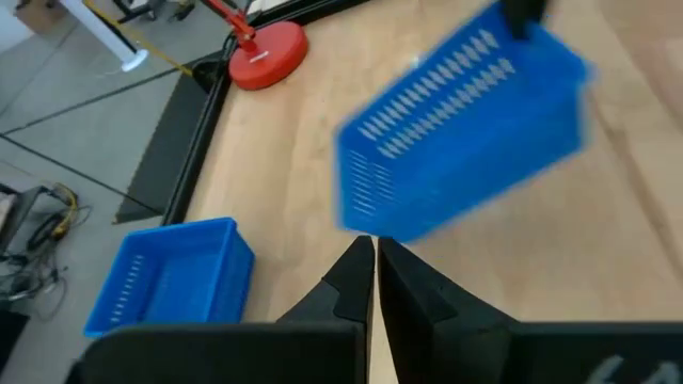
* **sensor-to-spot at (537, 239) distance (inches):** 11
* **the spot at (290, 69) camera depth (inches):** 22
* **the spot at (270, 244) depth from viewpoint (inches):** 15
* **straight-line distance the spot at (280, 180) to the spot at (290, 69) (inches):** 9
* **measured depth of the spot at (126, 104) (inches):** 108
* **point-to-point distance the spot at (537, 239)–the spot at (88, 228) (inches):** 95
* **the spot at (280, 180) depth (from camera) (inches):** 17
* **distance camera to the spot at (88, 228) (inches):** 79
